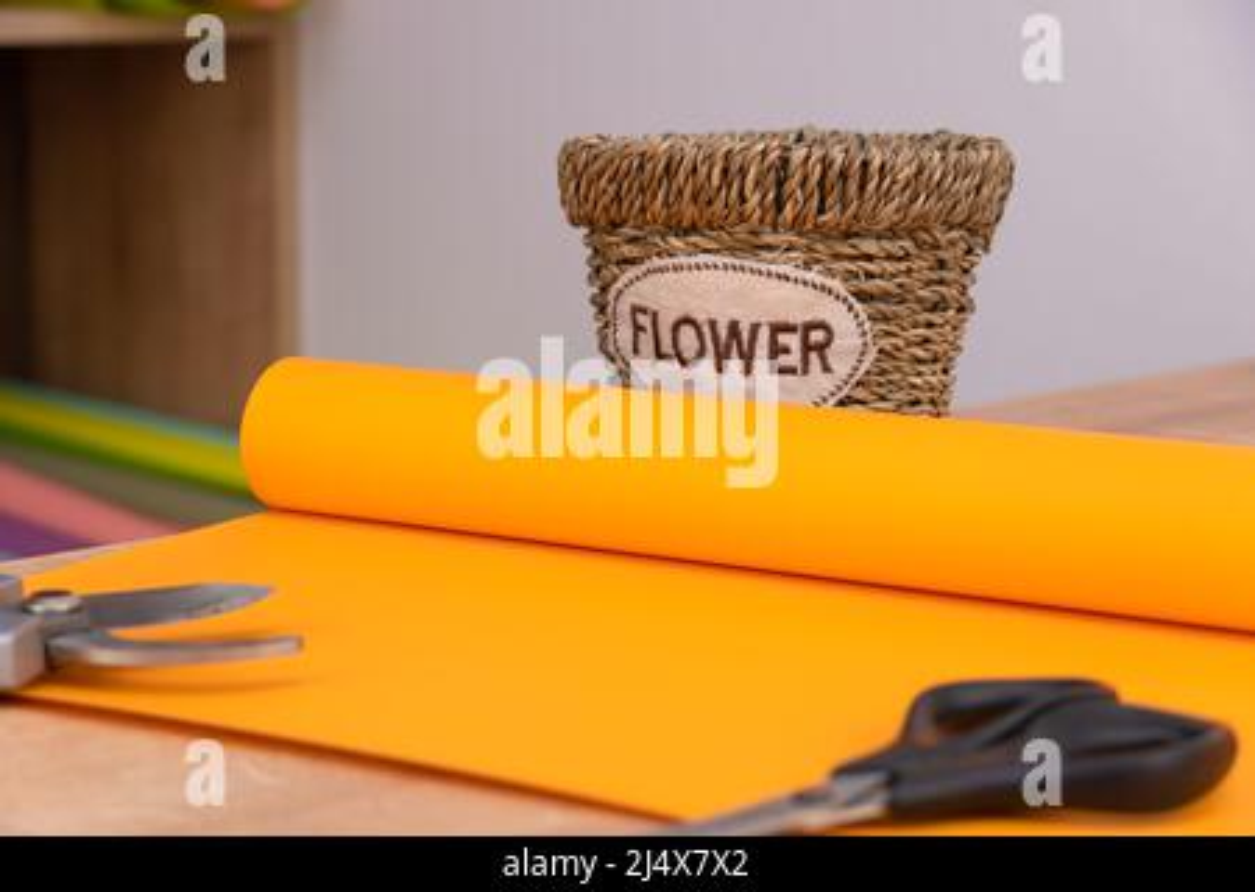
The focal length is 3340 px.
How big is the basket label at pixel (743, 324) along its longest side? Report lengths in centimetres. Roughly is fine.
9 centimetres, roughly.
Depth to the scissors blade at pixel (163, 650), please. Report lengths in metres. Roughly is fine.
Roughly 0.82 metres from the viewpoint.
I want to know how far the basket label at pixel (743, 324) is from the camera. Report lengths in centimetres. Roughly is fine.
About 110 centimetres from the camera.
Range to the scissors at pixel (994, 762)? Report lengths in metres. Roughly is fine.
The depth is 0.75 metres.
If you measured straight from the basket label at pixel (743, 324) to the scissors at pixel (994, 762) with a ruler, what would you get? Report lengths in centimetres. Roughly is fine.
roughly 37 centimetres
